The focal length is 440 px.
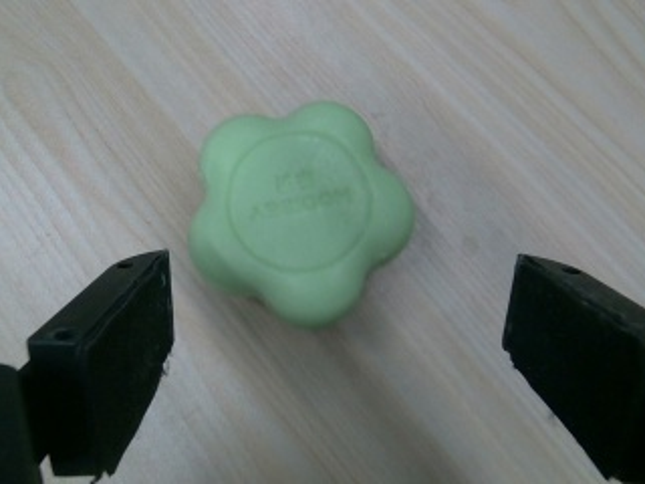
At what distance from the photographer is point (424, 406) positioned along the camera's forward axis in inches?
5.83

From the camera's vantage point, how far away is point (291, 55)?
161mm

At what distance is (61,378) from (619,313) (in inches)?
3.31

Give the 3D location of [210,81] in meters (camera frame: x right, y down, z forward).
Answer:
(-0.041, -0.058, 0.157)

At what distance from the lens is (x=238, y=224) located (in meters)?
0.12

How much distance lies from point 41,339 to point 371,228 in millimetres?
82

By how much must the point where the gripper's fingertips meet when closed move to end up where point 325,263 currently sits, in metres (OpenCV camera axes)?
(-0.001, -0.001, 0.003)

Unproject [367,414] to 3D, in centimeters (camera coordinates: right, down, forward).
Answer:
(1.5, 5.7, 14.6)

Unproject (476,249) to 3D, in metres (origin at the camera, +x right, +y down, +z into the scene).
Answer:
(0.054, 0.002, 0.157)

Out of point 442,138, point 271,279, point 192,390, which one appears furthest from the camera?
point 442,138

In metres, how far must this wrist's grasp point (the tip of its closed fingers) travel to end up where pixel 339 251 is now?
0.006

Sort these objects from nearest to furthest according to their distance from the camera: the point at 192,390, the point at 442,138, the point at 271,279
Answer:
1. the point at 271,279
2. the point at 192,390
3. the point at 442,138

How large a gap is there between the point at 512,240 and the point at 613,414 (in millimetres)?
96

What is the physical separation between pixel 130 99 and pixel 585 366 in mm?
155

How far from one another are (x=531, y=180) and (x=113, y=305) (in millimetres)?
148

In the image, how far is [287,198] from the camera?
0.383 ft

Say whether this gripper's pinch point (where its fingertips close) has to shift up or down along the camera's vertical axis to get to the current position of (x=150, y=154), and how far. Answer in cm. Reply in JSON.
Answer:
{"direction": "up", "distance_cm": 3.7}

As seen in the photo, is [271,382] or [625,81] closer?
[271,382]

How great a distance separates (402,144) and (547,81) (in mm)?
62

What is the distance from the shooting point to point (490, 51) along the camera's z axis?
0.554ft

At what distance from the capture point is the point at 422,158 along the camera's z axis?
0.16 meters

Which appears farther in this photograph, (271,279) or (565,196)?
(565,196)

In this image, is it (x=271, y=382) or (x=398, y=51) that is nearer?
(x=271, y=382)

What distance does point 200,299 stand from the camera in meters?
0.15

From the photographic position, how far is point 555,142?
16.6 cm

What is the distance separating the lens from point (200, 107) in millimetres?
155

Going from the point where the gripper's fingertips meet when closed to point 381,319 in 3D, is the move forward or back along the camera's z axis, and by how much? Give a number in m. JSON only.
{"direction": "forward", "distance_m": 0.038}
